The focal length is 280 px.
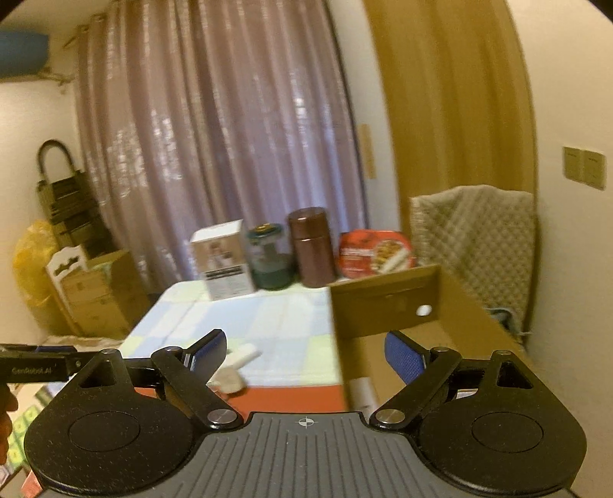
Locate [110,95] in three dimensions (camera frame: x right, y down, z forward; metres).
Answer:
(-1.307, -1.148, 1.353)

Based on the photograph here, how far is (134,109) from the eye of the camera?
1.405m

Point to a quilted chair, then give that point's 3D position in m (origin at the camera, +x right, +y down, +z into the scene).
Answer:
[474, 236], at (0.483, -0.083, 0.714)

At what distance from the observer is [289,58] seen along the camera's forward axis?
1.257 meters

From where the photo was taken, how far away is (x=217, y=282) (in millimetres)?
769

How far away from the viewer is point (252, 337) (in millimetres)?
616

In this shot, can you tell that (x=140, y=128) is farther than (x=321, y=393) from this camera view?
Yes

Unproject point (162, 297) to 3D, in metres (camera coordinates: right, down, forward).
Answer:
(-0.464, 0.103, 0.855)

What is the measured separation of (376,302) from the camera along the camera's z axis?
512 mm

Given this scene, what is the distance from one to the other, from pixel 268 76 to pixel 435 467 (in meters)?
1.701

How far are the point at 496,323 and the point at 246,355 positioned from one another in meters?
0.444

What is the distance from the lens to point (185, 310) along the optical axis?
0.767 meters

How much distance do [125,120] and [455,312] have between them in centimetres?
202.2

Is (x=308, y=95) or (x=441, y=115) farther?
(x=308, y=95)

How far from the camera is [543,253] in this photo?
709mm

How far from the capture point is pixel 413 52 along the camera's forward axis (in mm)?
574

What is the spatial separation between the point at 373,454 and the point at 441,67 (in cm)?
86.9
